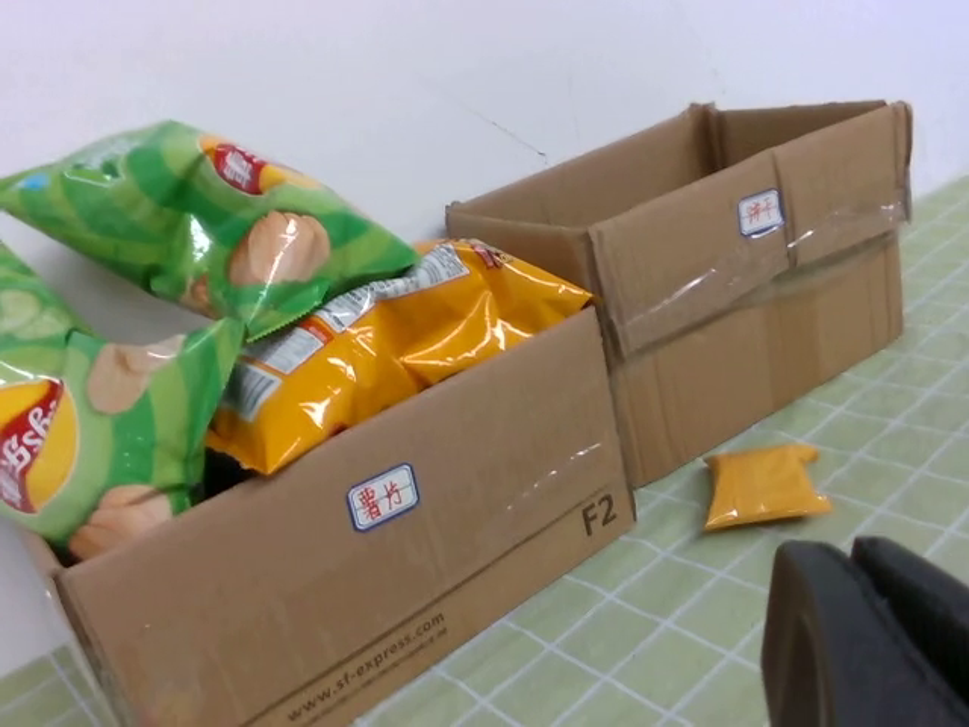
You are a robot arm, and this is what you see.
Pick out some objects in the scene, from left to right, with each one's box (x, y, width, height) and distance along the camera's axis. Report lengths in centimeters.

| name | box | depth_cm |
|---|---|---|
| green chip bag | [0, 121, 418, 218] | 46.3 |
| green chip bag | [0, 244, 244, 315] | 39.2 |
| cardboard box | [39, 310, 595, 417] | 44.3 |
| orange chip bag | [207, 239, 383, 235] | 45.8 |
| cardboard box | [447, 101, 464, 384] | 57.1 |
| orange chip bag | [704, 444, 129, 86] | 56.4 |

